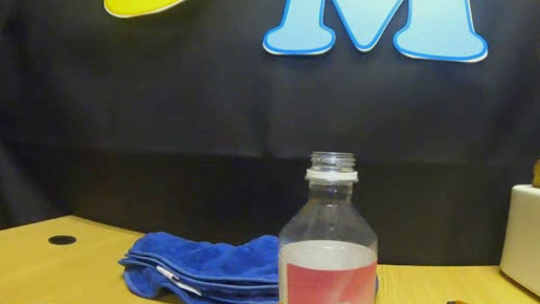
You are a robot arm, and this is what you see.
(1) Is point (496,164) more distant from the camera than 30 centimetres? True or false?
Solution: true
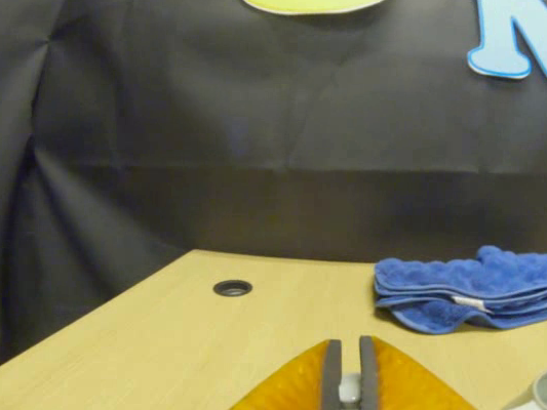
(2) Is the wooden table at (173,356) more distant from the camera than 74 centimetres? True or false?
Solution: false
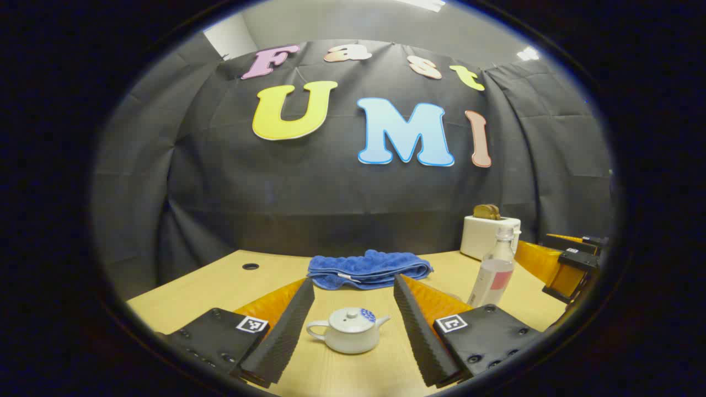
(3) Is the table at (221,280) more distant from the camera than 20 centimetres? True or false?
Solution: true
